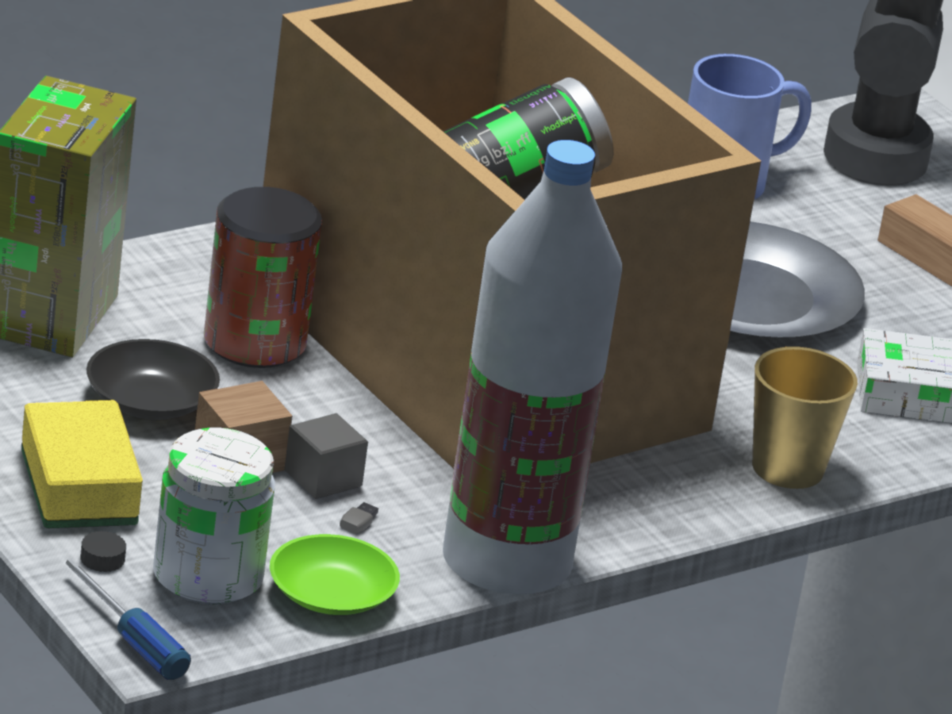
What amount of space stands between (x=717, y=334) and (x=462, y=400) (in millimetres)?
194

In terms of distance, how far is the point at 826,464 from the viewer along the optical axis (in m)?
2.972

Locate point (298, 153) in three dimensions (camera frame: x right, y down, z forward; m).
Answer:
(-0.126, -0.144, 3.022)

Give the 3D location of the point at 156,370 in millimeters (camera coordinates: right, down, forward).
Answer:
(-224, 9, 2984)

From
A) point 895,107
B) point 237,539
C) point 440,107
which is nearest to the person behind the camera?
point 237,539

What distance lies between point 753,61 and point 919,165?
164mm

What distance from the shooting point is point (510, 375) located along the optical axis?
2.733 metres

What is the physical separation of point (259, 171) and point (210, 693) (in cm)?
217.8

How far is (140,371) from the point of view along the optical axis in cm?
298.2

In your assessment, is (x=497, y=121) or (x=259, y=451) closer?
(x=259, y=451)

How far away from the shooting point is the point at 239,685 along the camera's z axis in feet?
8.898

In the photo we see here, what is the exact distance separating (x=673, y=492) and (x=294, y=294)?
0.300m

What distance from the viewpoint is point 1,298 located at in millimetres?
2987

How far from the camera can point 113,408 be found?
2.878 metres

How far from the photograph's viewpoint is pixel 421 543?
285.4 centimetres

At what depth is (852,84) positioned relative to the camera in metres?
5.204

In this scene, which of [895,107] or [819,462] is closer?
[819,462]

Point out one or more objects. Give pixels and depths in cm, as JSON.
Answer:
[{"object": "block", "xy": [326, 455], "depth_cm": 286.6}, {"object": "screwdriver", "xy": [143, 633], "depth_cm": 269.3}]
